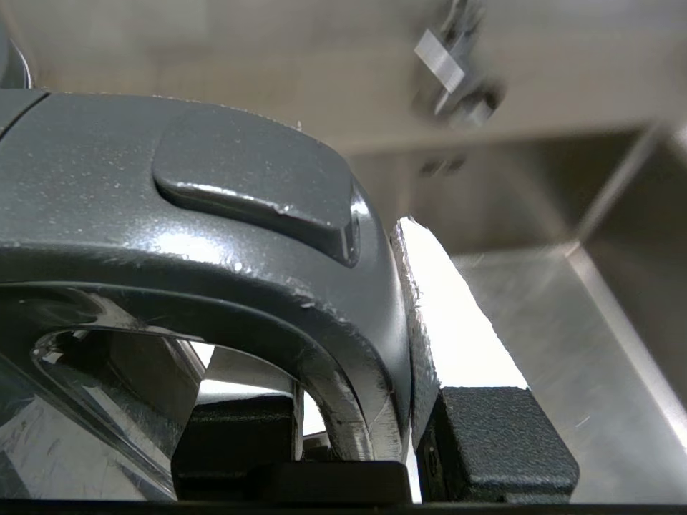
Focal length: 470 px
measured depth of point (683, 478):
512 mm.
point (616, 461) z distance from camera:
520 mm.
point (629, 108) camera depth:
543 mm.
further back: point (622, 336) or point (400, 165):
Point (622, 336).
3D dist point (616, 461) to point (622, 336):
164 mm.
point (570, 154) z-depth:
556 mm.
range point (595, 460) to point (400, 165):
383 mm.
